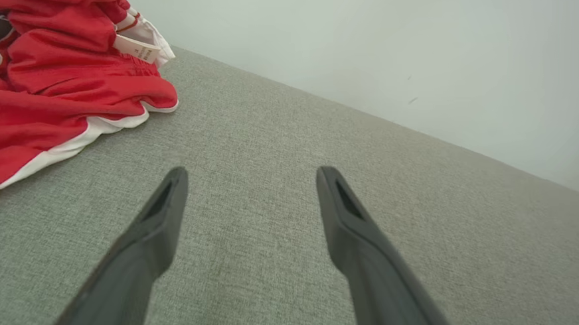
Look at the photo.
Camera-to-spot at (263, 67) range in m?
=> 0.607
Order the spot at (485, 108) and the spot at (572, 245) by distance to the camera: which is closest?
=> spot at (572, 245)
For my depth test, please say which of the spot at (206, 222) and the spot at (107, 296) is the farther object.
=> spot at (206, 222)
